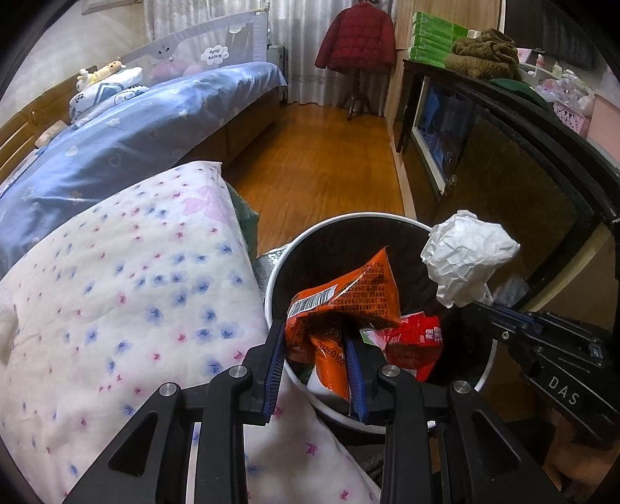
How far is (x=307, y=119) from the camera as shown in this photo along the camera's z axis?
1655 mm

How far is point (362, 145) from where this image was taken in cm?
139.1

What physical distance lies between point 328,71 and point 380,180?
148.5cm

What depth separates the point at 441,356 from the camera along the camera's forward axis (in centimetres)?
19.0

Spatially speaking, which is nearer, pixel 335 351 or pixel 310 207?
pixel 335 351

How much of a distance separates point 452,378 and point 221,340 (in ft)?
0.600

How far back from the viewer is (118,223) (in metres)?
0.195

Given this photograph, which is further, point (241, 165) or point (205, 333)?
point (241, 165)

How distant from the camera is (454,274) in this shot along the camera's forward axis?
0.120 meters

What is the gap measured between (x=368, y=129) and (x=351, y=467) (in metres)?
1.938

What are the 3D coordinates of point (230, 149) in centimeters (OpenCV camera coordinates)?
(-39.7, -57.1, 101.6)

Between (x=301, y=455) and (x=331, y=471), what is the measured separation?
0.063ft

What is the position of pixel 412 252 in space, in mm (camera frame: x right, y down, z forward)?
(102, -15, 228)

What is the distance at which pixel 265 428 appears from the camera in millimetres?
109

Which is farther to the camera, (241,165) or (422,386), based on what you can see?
(241,165)

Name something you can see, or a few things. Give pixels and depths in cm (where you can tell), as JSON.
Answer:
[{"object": "orange snack wrapper", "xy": [344, 291], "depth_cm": 9.4}, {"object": "blue-sheeted bed", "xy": [154, 128], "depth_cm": 49.6}, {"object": "red wrapper", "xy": [419, 337]}, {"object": "crumpled white paper ball", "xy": [465, 255], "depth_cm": 11.9}, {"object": "floral quilt", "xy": [135, 291], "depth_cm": 14.8}, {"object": "dark cabinet", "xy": [522, 174]}]

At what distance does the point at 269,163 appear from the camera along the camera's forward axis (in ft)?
3.835

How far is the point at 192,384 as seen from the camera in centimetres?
11.6
